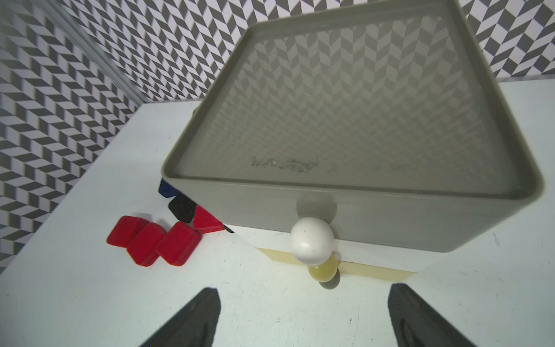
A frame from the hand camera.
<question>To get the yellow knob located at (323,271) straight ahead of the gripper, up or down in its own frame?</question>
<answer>Down</answer>
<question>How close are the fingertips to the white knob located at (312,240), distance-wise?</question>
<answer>About 2.9 centimeters</answer>
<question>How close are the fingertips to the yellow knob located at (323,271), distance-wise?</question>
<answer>About 9.0 centimeters</answer>
